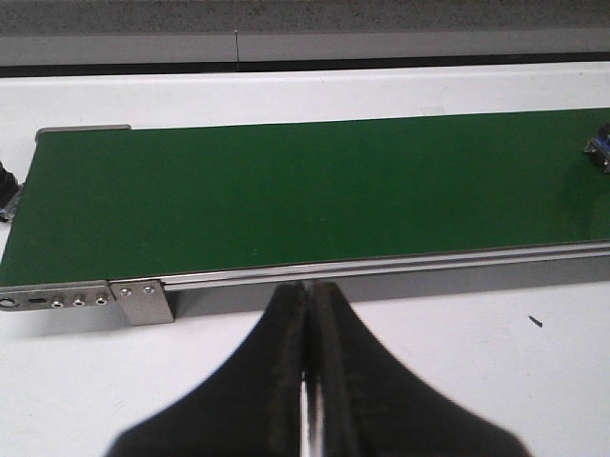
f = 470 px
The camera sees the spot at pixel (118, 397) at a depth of 0.341 m.
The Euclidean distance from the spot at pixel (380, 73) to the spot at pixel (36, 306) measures 0.453 m.
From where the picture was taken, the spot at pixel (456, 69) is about 0.602 m away.
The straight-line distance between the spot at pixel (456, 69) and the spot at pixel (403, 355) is 0.390 m.
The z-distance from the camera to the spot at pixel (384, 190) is 0.385 m.
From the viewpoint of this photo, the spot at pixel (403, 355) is 0.373 m away.
